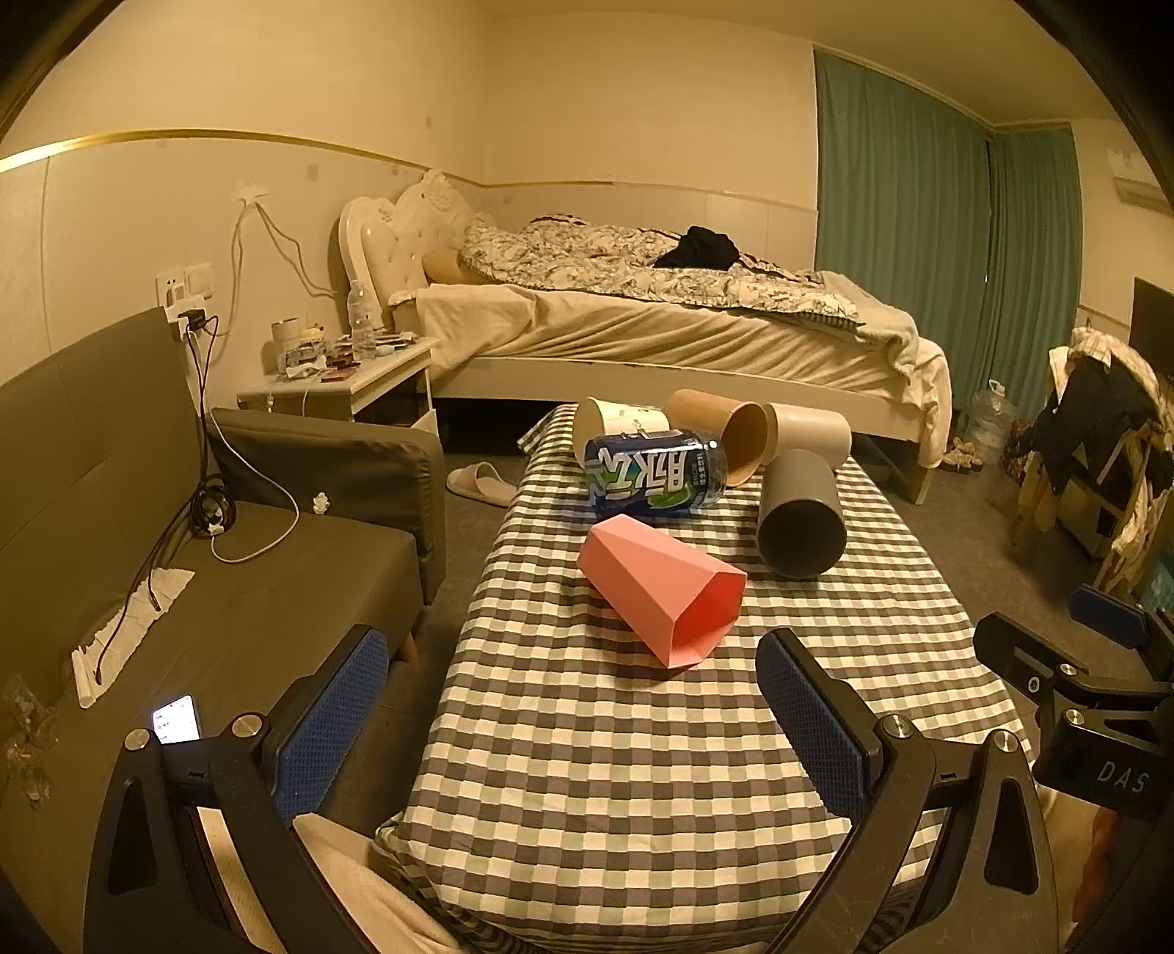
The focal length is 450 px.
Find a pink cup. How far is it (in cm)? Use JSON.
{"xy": [664, 588], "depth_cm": 23.2}
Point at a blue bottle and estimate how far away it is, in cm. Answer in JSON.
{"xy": [653, 470], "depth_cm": 34.8}
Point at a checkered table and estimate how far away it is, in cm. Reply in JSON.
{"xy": [588, 735], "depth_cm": 21.1}
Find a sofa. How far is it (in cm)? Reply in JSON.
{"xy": [221, 572], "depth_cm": 57.5}
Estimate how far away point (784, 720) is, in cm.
8.8
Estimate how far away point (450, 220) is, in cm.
172.4
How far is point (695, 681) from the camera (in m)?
0.24
